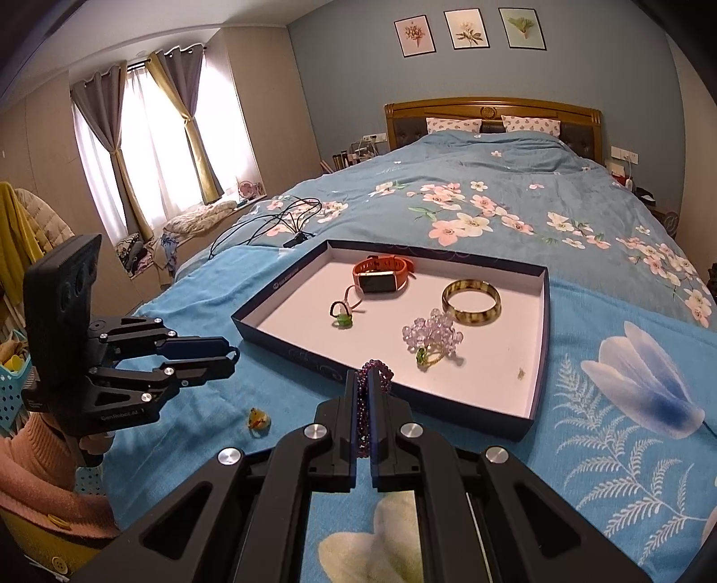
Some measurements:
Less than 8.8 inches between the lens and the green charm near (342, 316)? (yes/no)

No

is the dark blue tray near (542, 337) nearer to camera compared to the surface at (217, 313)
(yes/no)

Yes

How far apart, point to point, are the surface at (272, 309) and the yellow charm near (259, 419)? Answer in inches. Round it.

~6 inches

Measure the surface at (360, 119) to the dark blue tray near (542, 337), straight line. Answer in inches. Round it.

~108 inches

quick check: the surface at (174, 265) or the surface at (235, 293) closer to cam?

The surface at (235, 293)

